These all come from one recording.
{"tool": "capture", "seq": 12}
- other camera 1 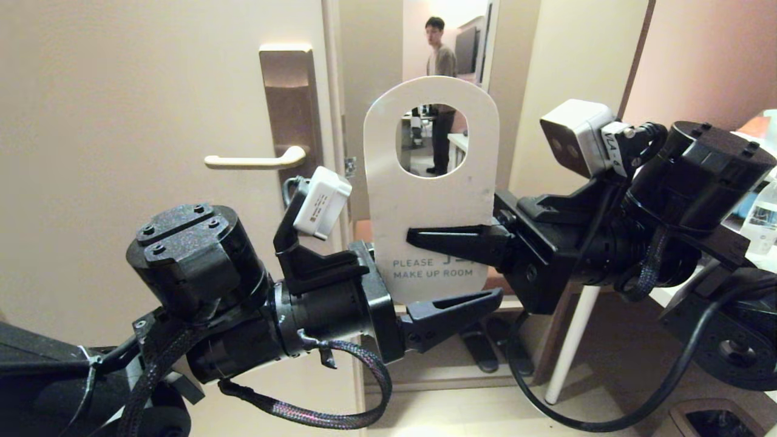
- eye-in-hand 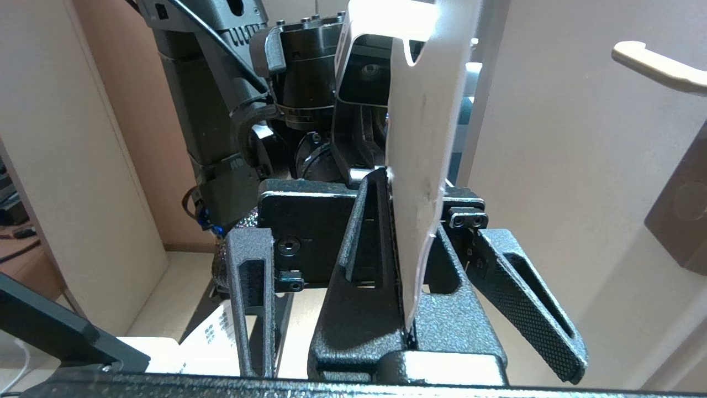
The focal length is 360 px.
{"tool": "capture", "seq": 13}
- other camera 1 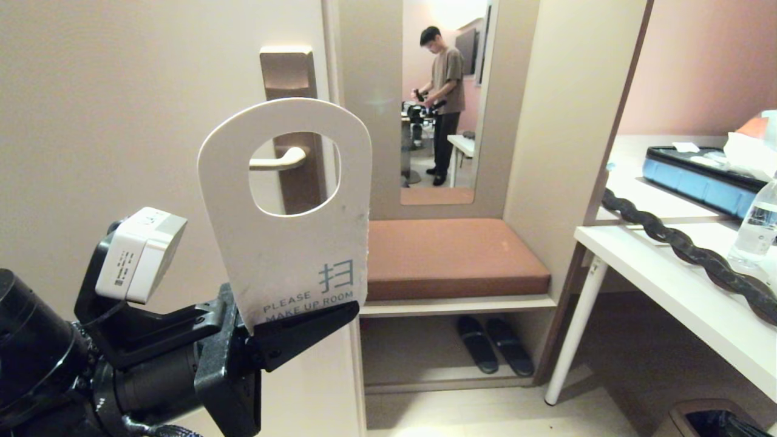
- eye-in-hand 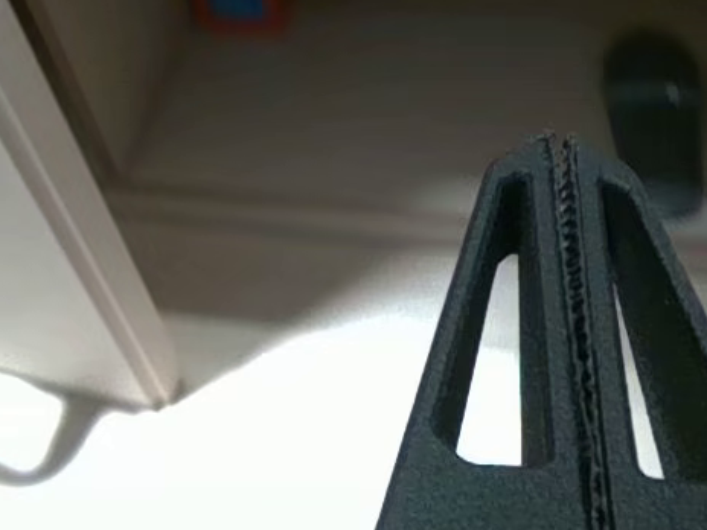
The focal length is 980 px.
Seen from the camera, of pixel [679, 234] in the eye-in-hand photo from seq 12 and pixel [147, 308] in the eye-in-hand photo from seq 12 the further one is pixel [147, 308] in the eye-in-hand photo from seq 12.
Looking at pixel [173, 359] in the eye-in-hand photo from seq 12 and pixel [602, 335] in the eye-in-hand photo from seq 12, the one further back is pixel [602, 335] in the eye-in-hand photo from seq 12.
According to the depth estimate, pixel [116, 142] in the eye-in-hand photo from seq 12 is 115.7 centimetres from the camera.
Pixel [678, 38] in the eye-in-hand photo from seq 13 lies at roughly 111.0 centimetres from the camera.
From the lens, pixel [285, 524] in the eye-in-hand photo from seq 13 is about 95.0 centimetres away.
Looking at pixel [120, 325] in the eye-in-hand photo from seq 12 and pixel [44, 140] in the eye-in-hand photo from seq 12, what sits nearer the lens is pixel [44, 140] in the eye-in-hand photo from seq 12.
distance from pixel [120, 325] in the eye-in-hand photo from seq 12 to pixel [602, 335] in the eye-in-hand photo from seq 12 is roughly 131.1 centimetres
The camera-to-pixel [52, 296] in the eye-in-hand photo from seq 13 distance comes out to 87.8 centimetres.
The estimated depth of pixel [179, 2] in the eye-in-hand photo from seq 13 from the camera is 119.0 centimetres.
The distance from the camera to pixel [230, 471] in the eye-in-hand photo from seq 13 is 98.3 centimetres.
